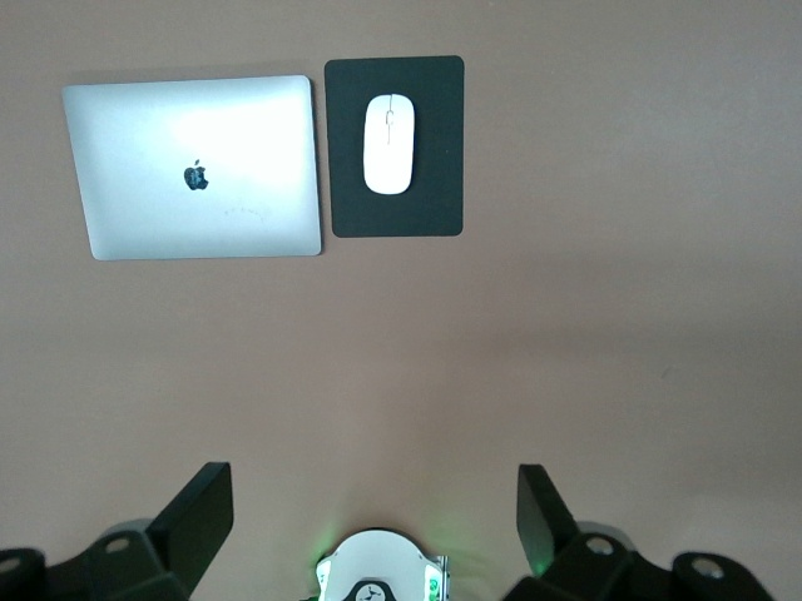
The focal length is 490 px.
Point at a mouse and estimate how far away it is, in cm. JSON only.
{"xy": [391, 112], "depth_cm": 55.6}
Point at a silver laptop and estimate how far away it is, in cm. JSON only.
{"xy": [193, 168], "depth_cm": 59.6}
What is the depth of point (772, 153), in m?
0.570
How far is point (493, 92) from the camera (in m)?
0.565
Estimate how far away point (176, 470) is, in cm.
71.0
